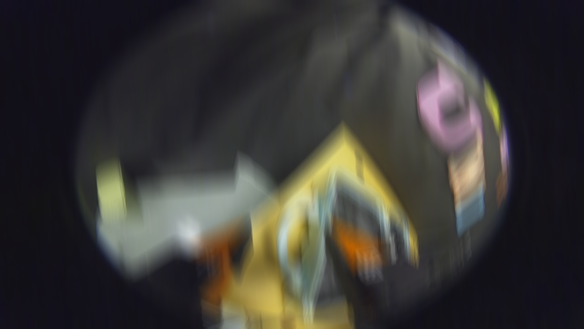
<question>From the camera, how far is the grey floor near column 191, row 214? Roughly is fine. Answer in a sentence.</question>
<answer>From the look of it, the grey floor near column 191, row 214 is 649 millimeters from the camera.</answer>
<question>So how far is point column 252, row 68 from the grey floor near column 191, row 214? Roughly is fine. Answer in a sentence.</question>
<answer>Going straight from point column 252, row 68 to the grey floor near column 191, row 214 covers 858 millimeters.</answer>
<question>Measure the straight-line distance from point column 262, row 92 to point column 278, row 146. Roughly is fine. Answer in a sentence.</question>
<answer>Between point column 262, row 92 and point column 278, row 146, the distance is 354 millimeters.</answer>
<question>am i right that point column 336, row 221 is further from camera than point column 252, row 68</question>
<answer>No.</answer>
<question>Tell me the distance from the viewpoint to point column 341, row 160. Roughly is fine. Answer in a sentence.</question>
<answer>The z-distance from the camera to point column 341, row 160 is 461 millimeters.</answer>
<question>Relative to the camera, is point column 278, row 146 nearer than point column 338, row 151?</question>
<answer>No.</answer>
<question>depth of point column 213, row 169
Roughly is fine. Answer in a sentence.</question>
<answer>The z-distance from the camera to point column 213, row 169 is 738 millimeters.</answer>
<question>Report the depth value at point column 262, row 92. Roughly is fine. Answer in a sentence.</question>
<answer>Point column 262, row 92 lies at roughly 510 millimeters from the camera.</answer>
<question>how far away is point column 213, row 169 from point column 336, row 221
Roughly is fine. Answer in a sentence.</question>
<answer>The estimated distance from point column 213, row 169 to point column 336, row 221 is 727 millimeters.</answer>
